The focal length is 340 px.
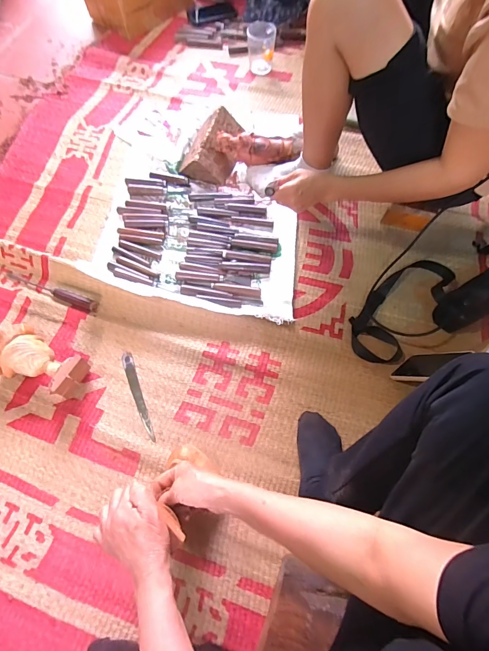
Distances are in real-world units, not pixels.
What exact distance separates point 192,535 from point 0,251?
74.7cm

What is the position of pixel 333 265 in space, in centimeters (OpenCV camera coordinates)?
(21.1, -14.2, 81.1)

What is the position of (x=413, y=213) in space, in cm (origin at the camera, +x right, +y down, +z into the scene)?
(38.0, -25.2, 77.4)

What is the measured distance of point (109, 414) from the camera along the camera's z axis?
2.255ft

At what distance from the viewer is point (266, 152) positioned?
0.858 metres

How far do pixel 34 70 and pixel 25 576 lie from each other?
1339mm

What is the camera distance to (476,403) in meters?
0.347

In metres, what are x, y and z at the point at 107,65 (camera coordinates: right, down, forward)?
(-0.423, -0.803, 1.060)

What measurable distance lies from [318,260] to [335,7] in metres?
0.449

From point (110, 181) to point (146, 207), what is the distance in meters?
0.142

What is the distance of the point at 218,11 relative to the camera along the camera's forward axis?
1.203 m

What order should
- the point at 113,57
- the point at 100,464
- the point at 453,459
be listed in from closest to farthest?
1. the point at 453,459
2. the point at 100,464
3. the point at 113,57

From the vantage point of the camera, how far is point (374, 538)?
0.349 meters

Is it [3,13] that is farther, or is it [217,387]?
[3,13]

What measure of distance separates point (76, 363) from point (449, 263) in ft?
2.759

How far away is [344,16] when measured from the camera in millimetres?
479

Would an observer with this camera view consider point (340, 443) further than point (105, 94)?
No

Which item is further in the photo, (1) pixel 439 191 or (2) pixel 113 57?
(2) pixel 113 57

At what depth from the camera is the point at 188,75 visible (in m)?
1.048

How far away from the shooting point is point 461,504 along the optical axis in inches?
13.69

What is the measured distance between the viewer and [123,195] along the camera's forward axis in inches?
34.58

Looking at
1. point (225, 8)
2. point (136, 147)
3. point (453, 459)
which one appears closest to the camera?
point (453, 459)

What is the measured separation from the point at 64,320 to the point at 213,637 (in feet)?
2.141
